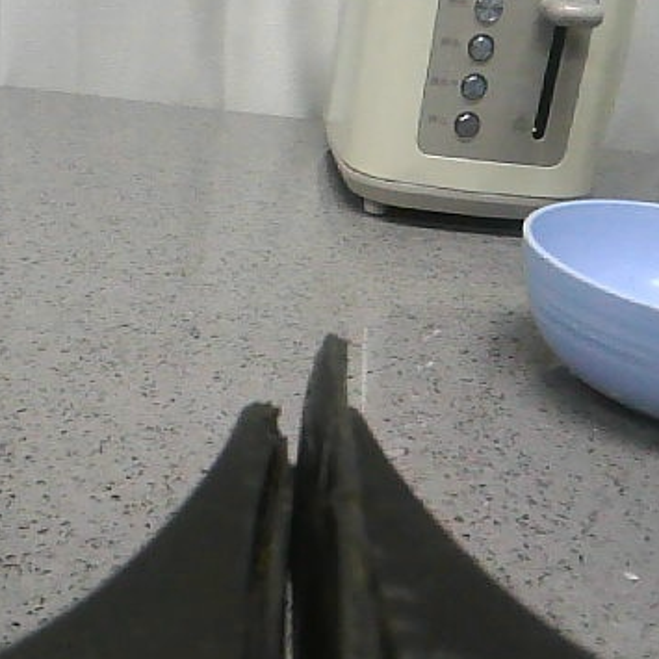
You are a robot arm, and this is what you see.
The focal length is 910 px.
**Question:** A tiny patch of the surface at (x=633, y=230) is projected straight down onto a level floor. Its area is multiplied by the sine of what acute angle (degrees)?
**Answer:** 23

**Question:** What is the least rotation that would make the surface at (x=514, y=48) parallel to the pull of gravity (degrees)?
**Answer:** 0

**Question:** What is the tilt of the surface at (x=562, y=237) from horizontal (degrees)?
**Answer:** 64

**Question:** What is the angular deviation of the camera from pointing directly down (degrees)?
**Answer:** 65

